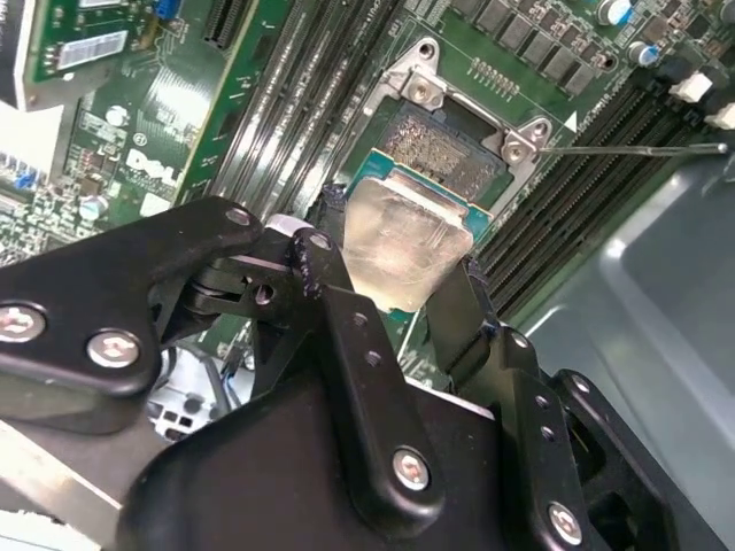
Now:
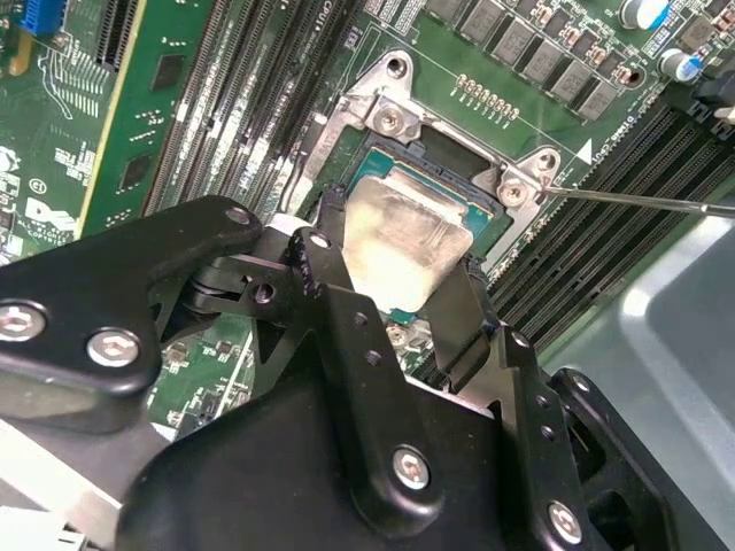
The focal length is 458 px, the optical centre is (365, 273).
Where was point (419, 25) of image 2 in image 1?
[445, 19]
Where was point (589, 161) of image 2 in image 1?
[575, 129]
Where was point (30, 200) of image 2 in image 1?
[132, 151]
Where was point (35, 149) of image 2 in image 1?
[142, 109]
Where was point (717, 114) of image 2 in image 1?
[670, 91]
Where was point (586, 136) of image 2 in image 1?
[572, 108]
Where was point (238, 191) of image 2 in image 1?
[296, 149]
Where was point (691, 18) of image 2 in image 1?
[651, 18]
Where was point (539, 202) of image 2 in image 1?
[534, 161]
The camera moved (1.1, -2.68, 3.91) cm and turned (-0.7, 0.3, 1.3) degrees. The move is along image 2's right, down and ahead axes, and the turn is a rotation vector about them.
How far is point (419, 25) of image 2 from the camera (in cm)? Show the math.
Match in image 1: (445, 19)
Lens distortion: small
Without the rotation = (445, 19) rotated by (0.7, -0.3, -1.3) degrees = (437, 10)
Parallax in x = 437 - 419 = 18 px
Pixels from centre = 437 - 365 = 72 px
Depth = (focal length * move right - pixels from centre * move ahead) / parallax = (458 * 1.1 - 72 * 3.91) / 18 = (503.8 - 281.52) / 18 = 222.28 / 18 = 12.3 cm
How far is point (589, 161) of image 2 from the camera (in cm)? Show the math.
Match in image 1: (575, 129)
Lens distortion: small
Without the rotation = (575, 129) rotated by (0.7, -0.3, -1.3) degrees = (570, 118)
Parallax in y = 118 - 161 = -43 px
Pixels from centre = 118 - 273 = -155 px
Depth = (focal length * move down - pixels from centre * move ahead) / parallax = (458 * (-2.68) - (-155) * 3.91) / (-43) = (-1227.44 - (-606.05)) / (-43) = -621.39 / (-43) = 14.5 cm
